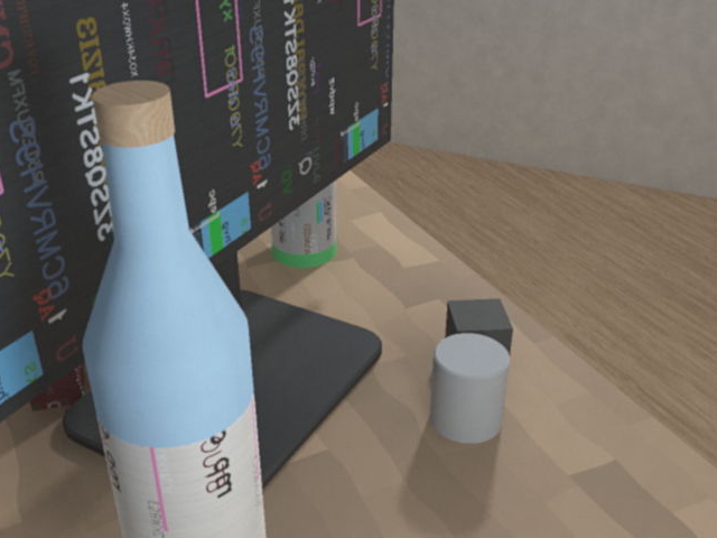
(1) Give me the depth of the monitor at 27,201. Roughly is fine.
Solution: Its depth is about 402 millimeters.
(2) How far do you reckon the monitor at 27,201 is from the bottle at 167,345? Roughly is fine.
Solution: Roughly 127 millimeters in a straight line.
(3) Identify whichever of the cylinder at 468,388 and the bottle at 167,345 lies farther from the camera.
Solution: Farther: the cylinder
(4) How much more distant than the spot at 296,16 is the spot at 296,305? Roughly is fine.
Solution: Estimated 157 millimeters.
(5) Judge whether the spot at 168,494 lies more than 800 millimeters away from the camera. (yes/no)
Solution: No
(6) Is the spot at 283,12 farther from the camera than the spot at 569,271, or is it the other way around?
Solution: The spot at 569,271 is farther.
